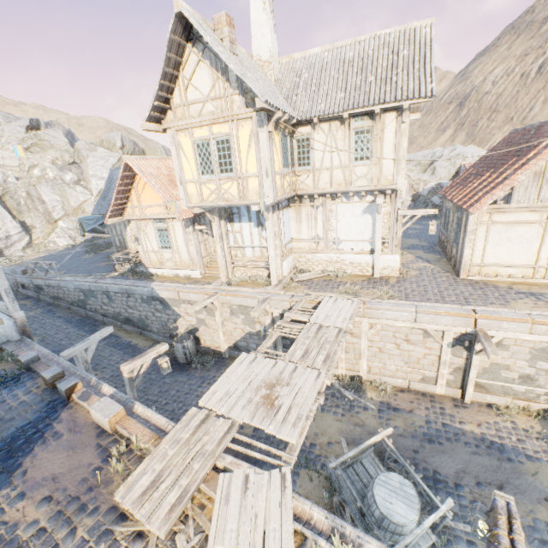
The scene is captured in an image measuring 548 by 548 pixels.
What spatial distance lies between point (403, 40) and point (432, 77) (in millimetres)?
2497

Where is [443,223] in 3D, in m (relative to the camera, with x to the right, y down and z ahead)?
(9.70, -2.86, 15.63)

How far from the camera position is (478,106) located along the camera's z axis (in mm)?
55344

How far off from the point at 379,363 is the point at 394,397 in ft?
4.22

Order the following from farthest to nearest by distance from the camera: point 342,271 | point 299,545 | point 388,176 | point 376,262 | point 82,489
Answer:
point 342,271
point 376,262
point 388,176
point 82,489
point 299,545

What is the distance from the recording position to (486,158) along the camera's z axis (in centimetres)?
1431

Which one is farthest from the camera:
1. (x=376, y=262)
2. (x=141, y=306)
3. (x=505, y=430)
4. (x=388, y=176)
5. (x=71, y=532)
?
(x=141, y=306)

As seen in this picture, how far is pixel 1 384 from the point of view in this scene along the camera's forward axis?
795cm

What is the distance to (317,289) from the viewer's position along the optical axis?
12.2m

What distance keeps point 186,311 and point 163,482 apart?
9.58 m

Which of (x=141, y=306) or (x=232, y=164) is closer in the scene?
(x=232, y=164)

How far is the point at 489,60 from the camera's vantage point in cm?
6688

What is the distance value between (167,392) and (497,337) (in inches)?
491

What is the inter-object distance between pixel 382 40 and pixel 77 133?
96.1 meters

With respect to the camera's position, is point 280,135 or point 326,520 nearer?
point 326,520

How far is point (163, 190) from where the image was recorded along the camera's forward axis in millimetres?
13297

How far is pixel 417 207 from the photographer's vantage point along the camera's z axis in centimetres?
2652

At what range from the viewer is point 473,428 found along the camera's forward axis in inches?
350

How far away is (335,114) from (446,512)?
12.4 metres

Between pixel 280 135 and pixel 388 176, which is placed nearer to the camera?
pixel 280 135

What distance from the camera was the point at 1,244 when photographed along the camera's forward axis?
1363 inches

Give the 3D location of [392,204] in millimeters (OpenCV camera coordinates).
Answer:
(5201, -3060, 12016)

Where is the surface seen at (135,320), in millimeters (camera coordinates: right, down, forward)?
(-7823, 2640, 15500)
